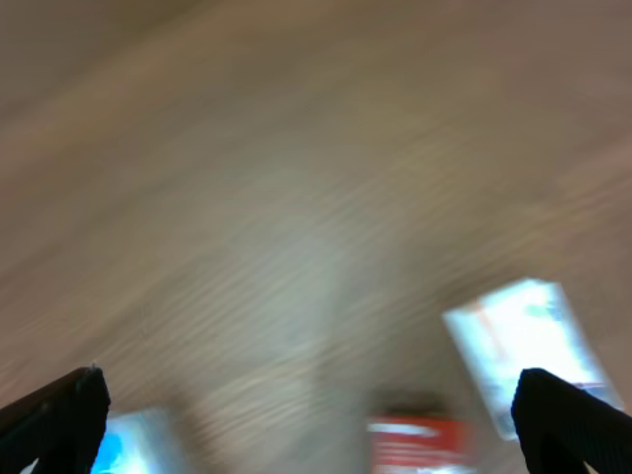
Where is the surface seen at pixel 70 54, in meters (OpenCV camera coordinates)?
(-0.272, -0.202, 0.461)

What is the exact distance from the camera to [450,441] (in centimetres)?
33.9

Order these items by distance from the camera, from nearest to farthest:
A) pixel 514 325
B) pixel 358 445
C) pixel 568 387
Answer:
1. pixel 568 387
2. pixel 514 325
3. pixel 358 445

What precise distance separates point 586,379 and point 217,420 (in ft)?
1.01

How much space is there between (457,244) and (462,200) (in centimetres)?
4.2

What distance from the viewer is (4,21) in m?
0.47

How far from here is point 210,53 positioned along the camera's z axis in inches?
17.81

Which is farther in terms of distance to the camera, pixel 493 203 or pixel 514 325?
pixel 493 203

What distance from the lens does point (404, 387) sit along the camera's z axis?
1.241ft

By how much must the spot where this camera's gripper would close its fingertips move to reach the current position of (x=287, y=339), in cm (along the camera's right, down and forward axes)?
(-2.3, 5.9, 29.8)

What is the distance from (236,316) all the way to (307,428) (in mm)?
118

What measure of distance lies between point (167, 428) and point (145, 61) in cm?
37.6

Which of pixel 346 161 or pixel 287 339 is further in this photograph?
pixel 346 161

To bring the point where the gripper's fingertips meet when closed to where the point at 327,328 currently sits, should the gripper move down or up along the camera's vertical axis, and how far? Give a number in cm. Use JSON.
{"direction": "down", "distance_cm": 4.9}

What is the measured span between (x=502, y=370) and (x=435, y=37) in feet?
1.07

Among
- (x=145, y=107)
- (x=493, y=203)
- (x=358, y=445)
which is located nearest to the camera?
(x=358, y=445)

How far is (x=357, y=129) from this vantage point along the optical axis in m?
0.43

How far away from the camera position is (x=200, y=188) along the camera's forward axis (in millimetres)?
425

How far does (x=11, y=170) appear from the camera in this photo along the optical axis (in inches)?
17.43

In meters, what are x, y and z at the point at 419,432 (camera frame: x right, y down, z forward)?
(0.083, 0.156, 0.343)

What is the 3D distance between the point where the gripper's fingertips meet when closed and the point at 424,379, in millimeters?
314

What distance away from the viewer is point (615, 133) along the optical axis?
1.337 feet

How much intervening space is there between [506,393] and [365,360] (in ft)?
0.38

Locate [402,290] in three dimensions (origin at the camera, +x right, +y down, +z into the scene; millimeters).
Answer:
(79, 49, 394)

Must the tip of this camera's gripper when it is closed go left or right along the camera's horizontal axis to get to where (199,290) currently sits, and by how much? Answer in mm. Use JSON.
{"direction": "left", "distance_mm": 109}

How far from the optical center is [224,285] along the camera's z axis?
1.330 feet
